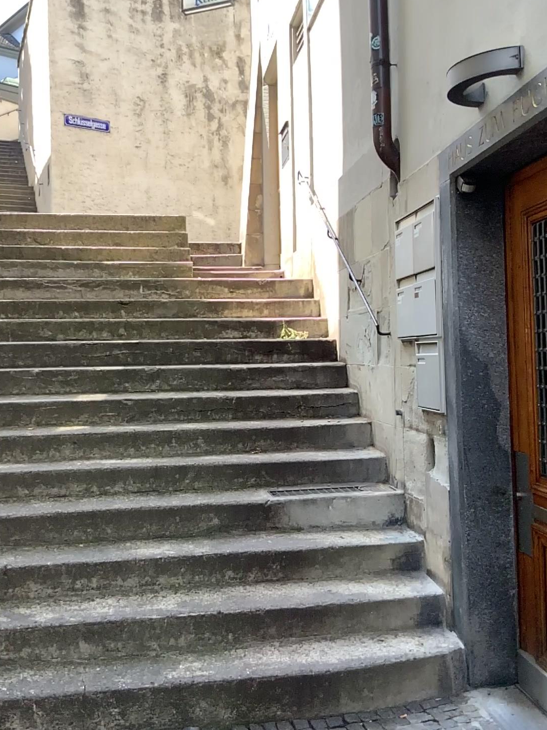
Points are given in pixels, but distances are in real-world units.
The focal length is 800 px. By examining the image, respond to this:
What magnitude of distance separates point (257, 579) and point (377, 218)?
2.11 meters

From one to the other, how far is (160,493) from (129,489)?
161 mm

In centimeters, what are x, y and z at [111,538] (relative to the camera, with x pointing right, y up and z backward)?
(-78, -83, -385)

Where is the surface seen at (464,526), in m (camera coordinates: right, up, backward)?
(0.82, -0.69, -3.47)

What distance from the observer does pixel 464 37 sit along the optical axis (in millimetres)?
3166

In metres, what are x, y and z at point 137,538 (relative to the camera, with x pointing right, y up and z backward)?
(-0.66, -0.83, -3.86)

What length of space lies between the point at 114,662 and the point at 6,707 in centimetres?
43

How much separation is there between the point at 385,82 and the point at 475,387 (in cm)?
177

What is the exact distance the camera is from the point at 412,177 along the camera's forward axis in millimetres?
3905

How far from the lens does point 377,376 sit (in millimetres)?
4699

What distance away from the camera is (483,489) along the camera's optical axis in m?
3.43

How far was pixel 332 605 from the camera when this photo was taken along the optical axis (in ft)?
11.7

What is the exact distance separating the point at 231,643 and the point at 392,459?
1.46m

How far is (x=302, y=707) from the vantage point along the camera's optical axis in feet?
10.4

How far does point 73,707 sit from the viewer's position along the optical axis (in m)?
3.03

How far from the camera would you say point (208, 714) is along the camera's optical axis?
308 centimetres

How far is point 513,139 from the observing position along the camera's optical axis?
9.36ft

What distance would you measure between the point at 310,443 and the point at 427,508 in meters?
1.01
